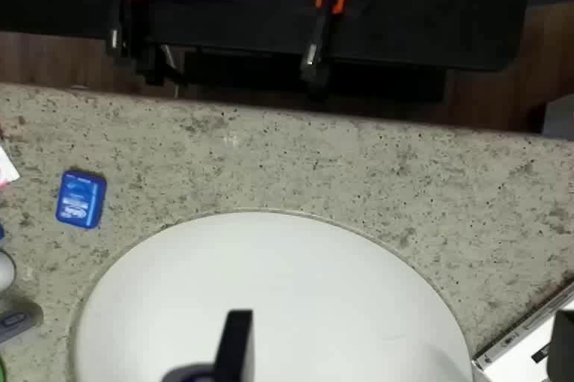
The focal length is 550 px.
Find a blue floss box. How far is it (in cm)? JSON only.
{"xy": [81, 185], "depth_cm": 53.7}
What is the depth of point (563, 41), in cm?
134.0
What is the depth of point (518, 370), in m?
0.513
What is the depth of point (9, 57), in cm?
146.4
